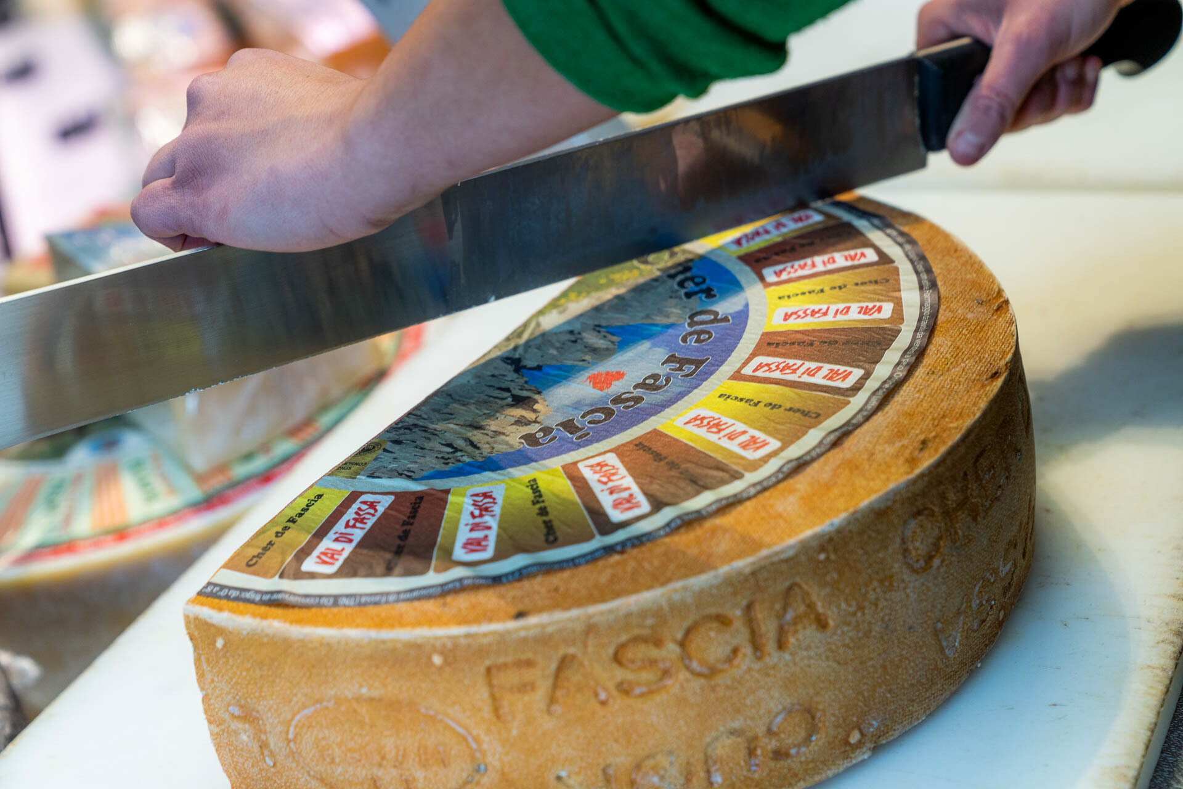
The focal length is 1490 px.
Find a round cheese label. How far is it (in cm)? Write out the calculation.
Pixel: (615, 414)
Edge pixels: (201, 592), (923, 266)
Apparent size = sqrt((923 - 201)^2 + (592 - 266)^2) = 792 px
Real size: about 27.0 cm
Depth = focal length * real size / apparent size = 1490 * 27.0 / 792 = 50.8 cm
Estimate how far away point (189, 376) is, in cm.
52.8
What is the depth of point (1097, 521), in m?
0.542
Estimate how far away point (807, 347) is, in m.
0.528
